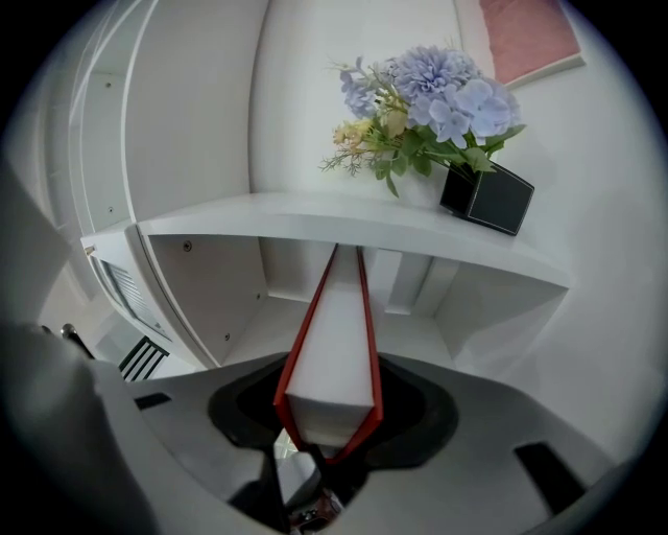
Operator: Is the distance from the camera to the surface at (236, 327) greater than the distance to the white page block at (333, 356)?
Robot: Yes
Operator: Work out which of the surface at (430, 282) and the surface at (287, 152) is closer to the camera.
Robot: The surface at (287, 152), it seems.
Operator: 10 cm: is the surface at (261, 353) farther than that from the camera?
Robot: Yes
Operator: Does the surface at (198, 262) sit beyond the 42 cm mark from the camera?
Robot: No
